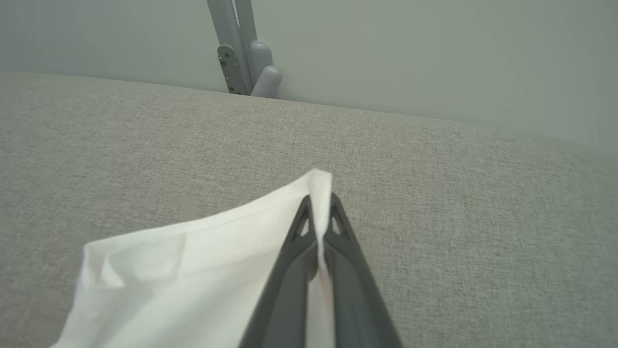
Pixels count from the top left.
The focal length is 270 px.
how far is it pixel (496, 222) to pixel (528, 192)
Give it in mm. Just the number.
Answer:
49
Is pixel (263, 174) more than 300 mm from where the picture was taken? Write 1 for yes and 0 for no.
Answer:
0
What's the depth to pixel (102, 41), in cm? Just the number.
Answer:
49.2
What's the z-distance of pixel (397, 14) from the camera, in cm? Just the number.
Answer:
35.3
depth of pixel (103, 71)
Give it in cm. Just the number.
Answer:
55.1
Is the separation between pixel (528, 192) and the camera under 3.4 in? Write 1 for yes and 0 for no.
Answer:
0
